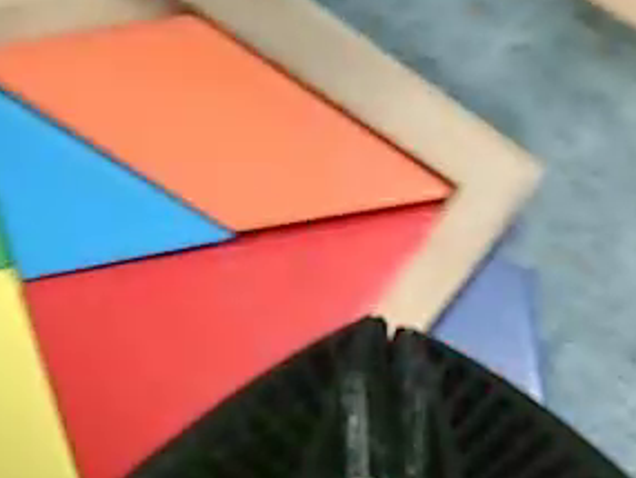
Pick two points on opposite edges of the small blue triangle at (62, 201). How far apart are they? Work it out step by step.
Actual size: about 2.4 cm
Endpoints: (19, 271), (95, 149)
Apparent size = sqrt((95 - 19)^2 + (271 - 149)^2) = 144 px
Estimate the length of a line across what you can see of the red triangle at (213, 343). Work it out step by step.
Actual size: about 5.6 cm
Endpoints: (57, 392), (382, 292)
Apparent size = sqrt((382 - 57)^2 + (392 - 292)^2) = 340 px
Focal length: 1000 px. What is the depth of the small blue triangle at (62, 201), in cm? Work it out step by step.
Distance from the camera = focal length * actual size / apparent size = 1000 * 2.4 / 144 = 16.7 cm
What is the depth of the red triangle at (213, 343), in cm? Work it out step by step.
Distance from the camera = focal length * actual size / apparent size = 1000 * 5.6 / 340 = 16.5 cm
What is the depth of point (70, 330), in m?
0.161
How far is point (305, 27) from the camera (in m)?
0.153
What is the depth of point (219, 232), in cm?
15.8
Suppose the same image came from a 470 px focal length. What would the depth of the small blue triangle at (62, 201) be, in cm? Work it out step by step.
Distance from the camera = focal length * actual size / apparent size = 470 * 2.4 / 144 = 7.8 cm
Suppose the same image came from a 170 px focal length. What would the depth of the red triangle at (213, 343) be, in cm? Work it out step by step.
Distance from the camera = focal length * actual size / apparent size = 170 * 5.6 / 340 = 2.8 cm
